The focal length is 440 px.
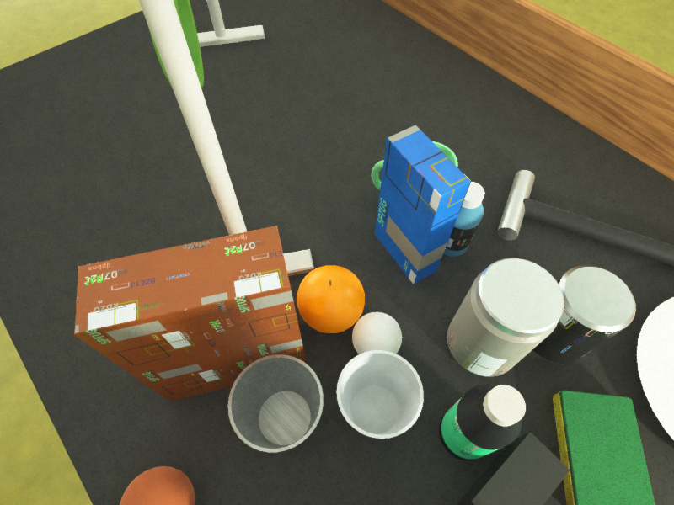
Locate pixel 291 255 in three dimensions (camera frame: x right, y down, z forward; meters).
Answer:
(-0.060, 0.004, 0.584)

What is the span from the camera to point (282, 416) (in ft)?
1.599

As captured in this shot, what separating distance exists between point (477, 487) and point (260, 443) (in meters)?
0.211

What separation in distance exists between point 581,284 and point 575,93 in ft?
1.337

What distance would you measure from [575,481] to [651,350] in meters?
0.186

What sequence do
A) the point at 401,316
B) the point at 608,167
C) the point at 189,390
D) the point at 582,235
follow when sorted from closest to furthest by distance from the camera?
the point at 189,390 → the point at 401,316 → the point at 582,235 → the point at 608,167

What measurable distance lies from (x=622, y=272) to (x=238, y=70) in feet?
2.257

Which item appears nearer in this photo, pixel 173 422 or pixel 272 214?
pixel 173 422

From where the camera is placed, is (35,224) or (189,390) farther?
(35,224)

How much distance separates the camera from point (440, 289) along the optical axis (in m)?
0.571

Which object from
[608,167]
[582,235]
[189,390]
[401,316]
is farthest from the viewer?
[608,167]

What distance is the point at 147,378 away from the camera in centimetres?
42.5

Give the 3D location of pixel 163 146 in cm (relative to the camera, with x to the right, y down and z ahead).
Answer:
(-27.5, -16.7, 70.2)

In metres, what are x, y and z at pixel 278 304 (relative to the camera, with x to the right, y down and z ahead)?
(-0.047, 0.042, 0.360)

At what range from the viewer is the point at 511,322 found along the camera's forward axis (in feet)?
1.315

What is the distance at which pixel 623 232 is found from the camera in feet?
1.915

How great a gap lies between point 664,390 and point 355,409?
1.125ft

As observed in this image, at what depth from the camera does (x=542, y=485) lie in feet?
1.328

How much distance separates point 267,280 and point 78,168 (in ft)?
1.651

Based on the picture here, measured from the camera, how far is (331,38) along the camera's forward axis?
2.775ft

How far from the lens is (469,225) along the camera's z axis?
0.534 m

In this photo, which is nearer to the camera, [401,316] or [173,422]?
[173,422]

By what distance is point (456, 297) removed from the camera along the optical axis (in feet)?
1.853
